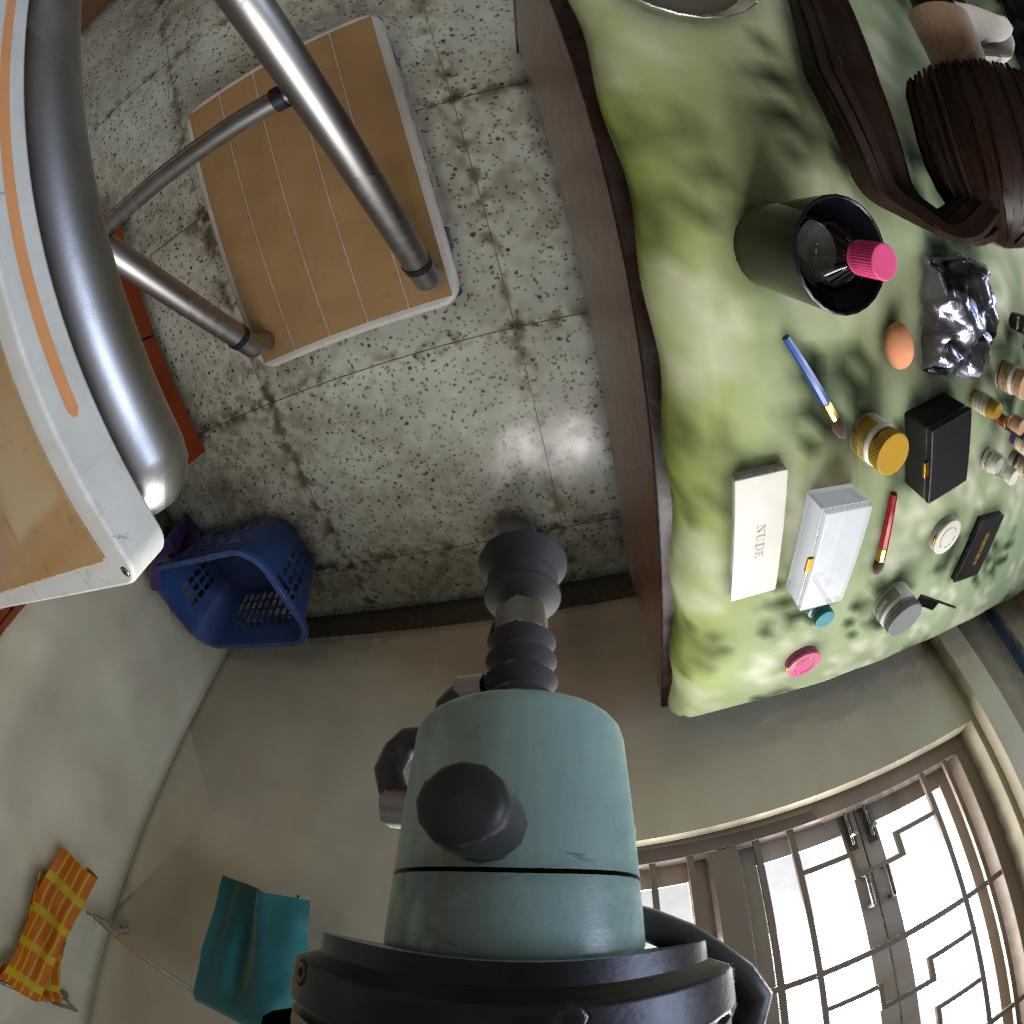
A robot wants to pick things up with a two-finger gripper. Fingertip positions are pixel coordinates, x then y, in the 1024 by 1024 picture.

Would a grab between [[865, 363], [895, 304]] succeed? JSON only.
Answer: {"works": false, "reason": "slips"}

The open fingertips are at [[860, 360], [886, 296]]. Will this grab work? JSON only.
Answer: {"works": false, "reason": "misses"}

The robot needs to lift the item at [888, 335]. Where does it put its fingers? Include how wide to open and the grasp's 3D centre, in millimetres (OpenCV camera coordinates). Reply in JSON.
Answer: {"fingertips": [[878, 372], [903, 311]], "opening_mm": 86, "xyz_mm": [445, -199, 356]}

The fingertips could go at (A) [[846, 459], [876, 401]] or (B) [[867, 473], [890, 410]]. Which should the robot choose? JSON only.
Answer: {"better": "B", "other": "slips"}

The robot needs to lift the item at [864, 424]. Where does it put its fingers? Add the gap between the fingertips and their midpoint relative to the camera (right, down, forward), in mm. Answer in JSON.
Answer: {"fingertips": [[861, 469], [893, 415]], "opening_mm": 80, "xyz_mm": [445, -84, 403]}

